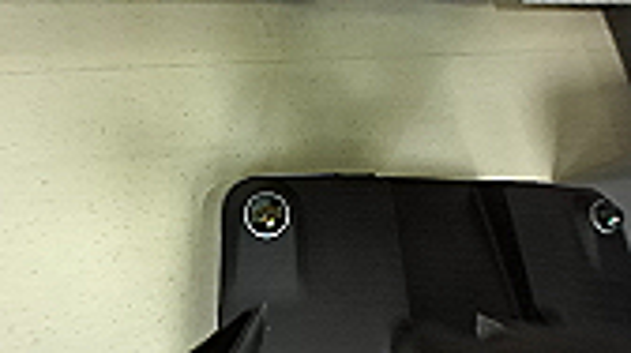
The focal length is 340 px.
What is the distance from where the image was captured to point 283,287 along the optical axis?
1.348 feet

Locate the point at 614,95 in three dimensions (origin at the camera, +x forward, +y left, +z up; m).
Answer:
(1.083, -0.951, 0.258)

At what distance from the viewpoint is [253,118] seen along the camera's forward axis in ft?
2.570

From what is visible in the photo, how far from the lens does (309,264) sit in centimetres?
42.7

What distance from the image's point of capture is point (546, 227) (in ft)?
1.751

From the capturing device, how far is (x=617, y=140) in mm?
1040

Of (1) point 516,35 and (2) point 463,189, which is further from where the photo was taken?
(1) point 516,35

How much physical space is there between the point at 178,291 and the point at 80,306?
170mm

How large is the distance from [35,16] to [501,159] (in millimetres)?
1163

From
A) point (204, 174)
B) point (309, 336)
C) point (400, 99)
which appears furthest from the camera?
point (400, 99)

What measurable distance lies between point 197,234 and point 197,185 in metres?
0.102

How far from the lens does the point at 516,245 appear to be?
20.12 inches

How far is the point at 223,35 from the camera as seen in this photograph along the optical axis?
81.2cm

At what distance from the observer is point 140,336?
0.635 metres

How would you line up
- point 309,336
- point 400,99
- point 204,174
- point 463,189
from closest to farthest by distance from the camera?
point 309,336 < point 463,189 < point 204,174 < point 400,99

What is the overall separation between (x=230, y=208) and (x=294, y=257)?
0.099 metres

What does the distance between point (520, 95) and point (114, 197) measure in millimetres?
1083

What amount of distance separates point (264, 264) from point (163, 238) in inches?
14.31

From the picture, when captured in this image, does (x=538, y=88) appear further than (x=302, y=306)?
Yes

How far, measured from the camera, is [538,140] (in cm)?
97.1

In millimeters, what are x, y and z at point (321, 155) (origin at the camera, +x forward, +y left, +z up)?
(803, -14, 49)

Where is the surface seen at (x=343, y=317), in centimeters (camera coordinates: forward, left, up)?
(41.4, -3.4, -17.1)

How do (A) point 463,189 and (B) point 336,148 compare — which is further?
(B) point 336,148
